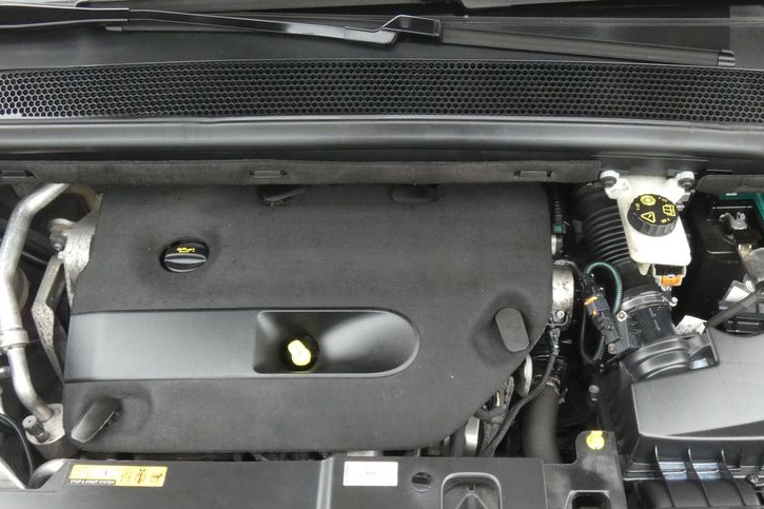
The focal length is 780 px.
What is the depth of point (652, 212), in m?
0.948
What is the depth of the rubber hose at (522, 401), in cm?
91.5
